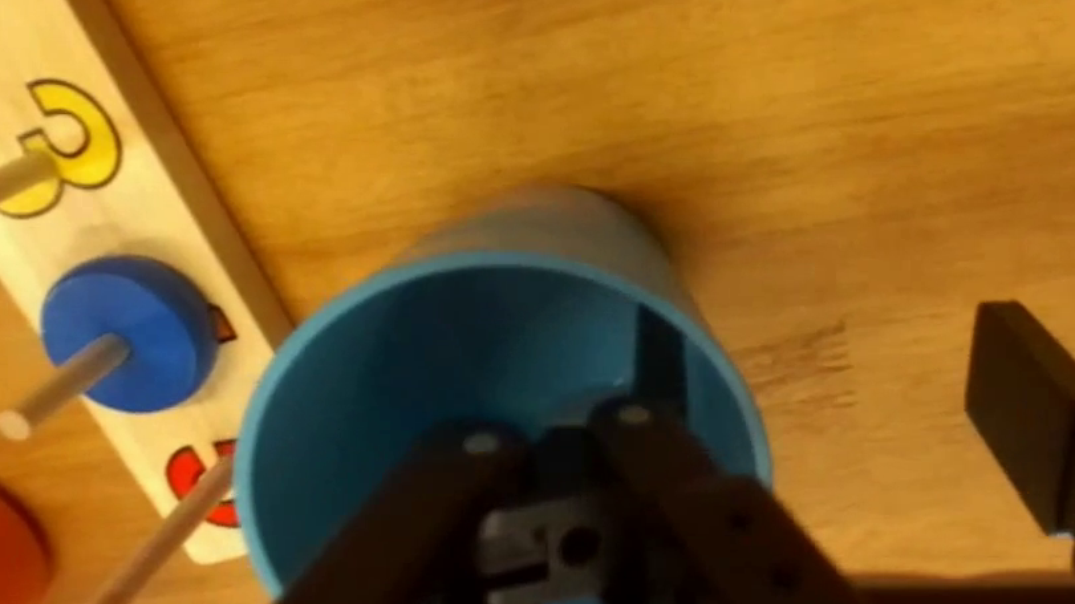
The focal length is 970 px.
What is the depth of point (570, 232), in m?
0.160
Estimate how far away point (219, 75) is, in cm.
21.5
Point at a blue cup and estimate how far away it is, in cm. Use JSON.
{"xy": [486, 333], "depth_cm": 22.2}
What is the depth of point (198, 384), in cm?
22.5
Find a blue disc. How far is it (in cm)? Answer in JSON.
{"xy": [126, 298], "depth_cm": 21.4}
